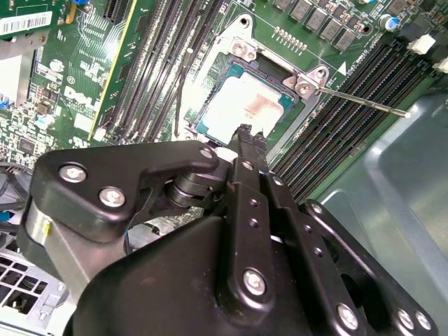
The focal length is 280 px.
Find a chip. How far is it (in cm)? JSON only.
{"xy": [26, 146], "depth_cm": 21.8}
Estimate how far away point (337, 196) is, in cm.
20.7
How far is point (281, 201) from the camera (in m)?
0.110
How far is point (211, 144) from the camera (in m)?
0.199
